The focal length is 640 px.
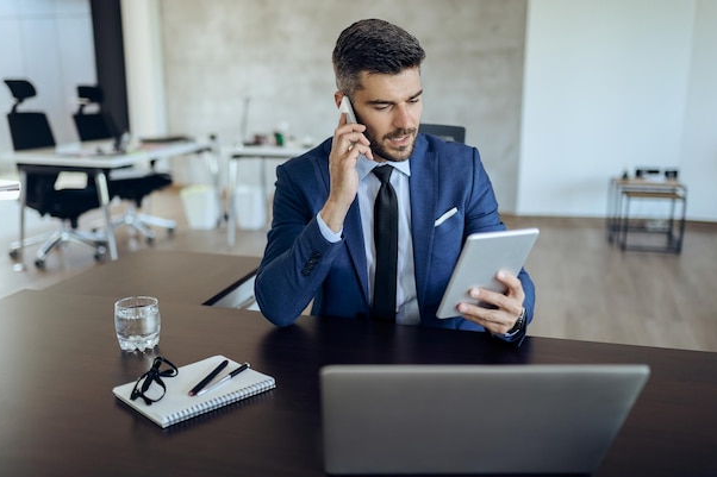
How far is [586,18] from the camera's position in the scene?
6.07 metres

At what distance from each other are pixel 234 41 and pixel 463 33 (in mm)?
2664

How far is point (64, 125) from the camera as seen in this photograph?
884cm

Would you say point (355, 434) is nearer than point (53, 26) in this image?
Yes

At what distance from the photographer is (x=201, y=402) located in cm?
110

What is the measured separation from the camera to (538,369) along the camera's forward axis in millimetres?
796

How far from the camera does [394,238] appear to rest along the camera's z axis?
5.23 feet

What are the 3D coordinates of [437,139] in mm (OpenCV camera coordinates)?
(219, -274, 1769)

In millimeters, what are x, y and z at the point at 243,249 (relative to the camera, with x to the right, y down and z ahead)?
(-962, 90, 5355)

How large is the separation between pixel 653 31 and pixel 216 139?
4263mm

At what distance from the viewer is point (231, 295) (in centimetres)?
202

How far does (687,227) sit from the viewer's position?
20.3 feet

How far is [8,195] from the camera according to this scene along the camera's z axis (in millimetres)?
1153

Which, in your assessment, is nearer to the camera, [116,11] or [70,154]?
[70,154]

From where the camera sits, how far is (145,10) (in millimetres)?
7541

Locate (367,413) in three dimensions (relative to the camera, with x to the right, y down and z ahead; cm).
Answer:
(1, 23, 83)

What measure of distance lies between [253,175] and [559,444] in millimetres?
7167

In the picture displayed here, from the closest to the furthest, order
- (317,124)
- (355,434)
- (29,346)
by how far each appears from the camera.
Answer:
1. (355,434)
2. (29,346)
3. (317,124)

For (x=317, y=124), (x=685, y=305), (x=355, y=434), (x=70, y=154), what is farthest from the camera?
(x=317, y=124)

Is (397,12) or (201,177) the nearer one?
(397,12)

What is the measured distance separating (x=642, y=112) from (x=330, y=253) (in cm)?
563

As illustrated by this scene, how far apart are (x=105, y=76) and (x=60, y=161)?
3714 millimetres

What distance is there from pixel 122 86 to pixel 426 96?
151 inches
